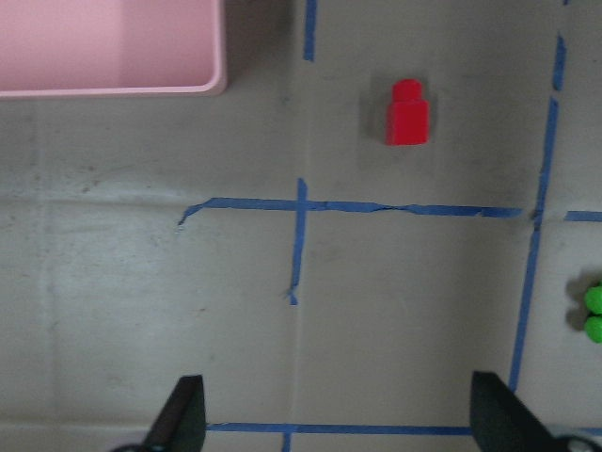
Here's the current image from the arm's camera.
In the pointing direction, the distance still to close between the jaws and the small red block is 234 millimetres.
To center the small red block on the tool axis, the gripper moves 78 millimetres to the right and 137 millimetres up.
